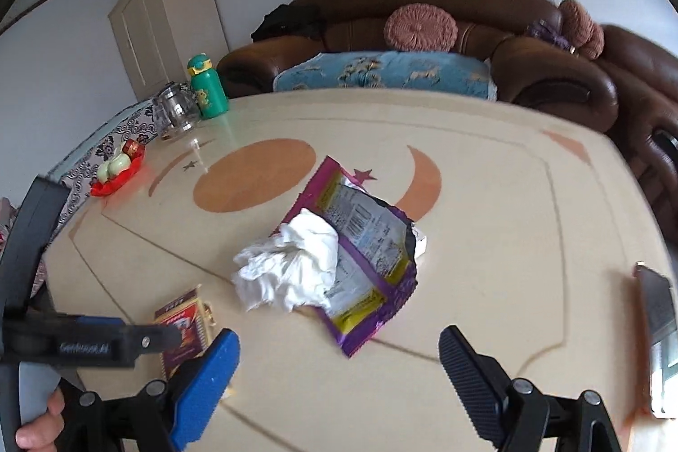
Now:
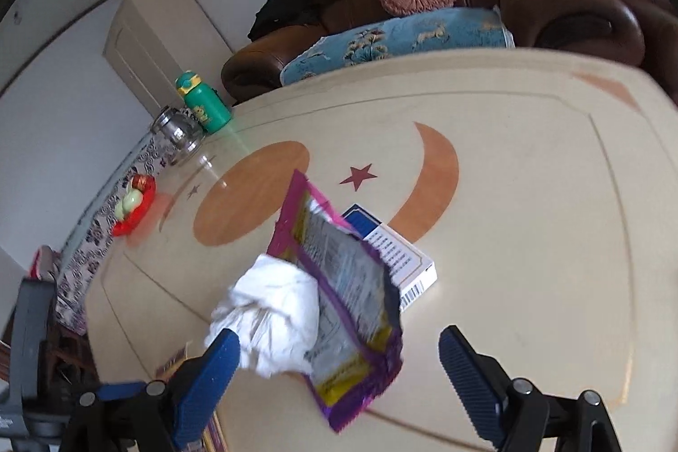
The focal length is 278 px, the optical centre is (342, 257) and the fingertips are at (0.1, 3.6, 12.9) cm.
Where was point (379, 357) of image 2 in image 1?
[393, 289]
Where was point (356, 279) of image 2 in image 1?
[379, 234]
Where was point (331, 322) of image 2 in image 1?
[346, 271]
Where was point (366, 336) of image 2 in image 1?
[385, 272]
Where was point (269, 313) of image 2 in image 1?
[300, 255]
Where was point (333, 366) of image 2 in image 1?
[349, 301]
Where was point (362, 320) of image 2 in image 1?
[382, 261]
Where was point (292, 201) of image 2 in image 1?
[321, 178]
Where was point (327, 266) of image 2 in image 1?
[350, 227]
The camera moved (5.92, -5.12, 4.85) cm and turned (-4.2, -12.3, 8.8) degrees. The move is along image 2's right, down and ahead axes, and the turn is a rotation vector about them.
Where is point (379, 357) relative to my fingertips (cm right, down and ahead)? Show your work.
Same point in image 1: (393, 289)
Lens distortion: small
Without the rotation = (393, 289) rotated by (4.2, 12.3, -8.8) degrees = (461, 256)
Disparity in y = 256 - 357 = -101 px
Pixels from centre = 256 - 257 = -1 px
Depth = (focal length · move down - pixels from centre · move ahead) / disparity = (278 · (-5.12) - (-1) · 4.85) / (-101) = (-1423.36 - (-4.85)) / (-101) = -1418.51 / (-101) = 14.0 cm
Right of the camera ≈ 2.0 cm
Down from the camera ≈ 5.4 cm
From the fingertips = (right, down, depth) - fingertips = (2.0, 5.4, 14.0) - (0.1, 3.6, 12.9) = (1.9, 1.8, 1.1) cm
Would the fingertips close on that exact spot? no
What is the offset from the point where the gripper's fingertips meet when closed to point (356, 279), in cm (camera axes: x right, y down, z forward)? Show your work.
Same point in image 1: (379, 234)
Lens distortion: small
Without the rotation = (379, 234) rotated by (4.2, 12.3, -8.8) degrees = (437, 201)
Disparity in x = 437 - 356 = 81 px
Pixels from centre = 437 - 342 = 95 px
Depth = (focal length · move right - pixels from centre · move ahead) / disparity = (278 · 5.92 - 95 · 4.85) / 81 = (1645.76 - 460.75) / 81 = 1185.01 / 81 = 14.6 cm
Right of the camera = (x - centre x) · depth / focal length = (356 - 342) · 14.6 / 278 = 0.7 cm
Down from the camera = (y - centre y) · depth / focal length = (279 - 257) · 14.6 / 278 = 1.2 cm
From the fingertips = (right, down, depth) - fingertips = (0.7, 1.2, 14.6) - (0.1, 3.6, 12.9) = (0.6, -2.4, 1.7) cm
Would the fingertips close on that exact spot? no
